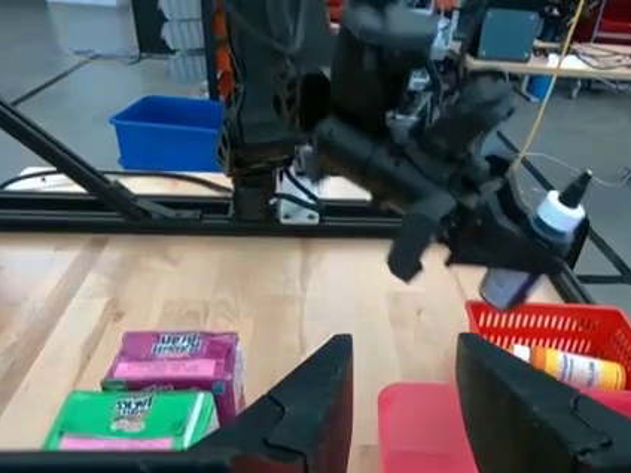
If you covered the left half of this photo with your hand, would most of the red tray near <576, 335> still be visible?
Yes
Seen from the wrist camera, if the little tilted near <560, 207> were carried over to a box held by the gripper, which way would the little tilted near <560, 207> move, left or right?
Left
If the photo is cropped starting at the lower edge, would the yellow bottle near <564, 365> be removed before the little tilted near <560, 207>?
Yes
Which half of the picture (right or left) would you mask so that the part of the red tray near <576, 335> stays visible?
Left
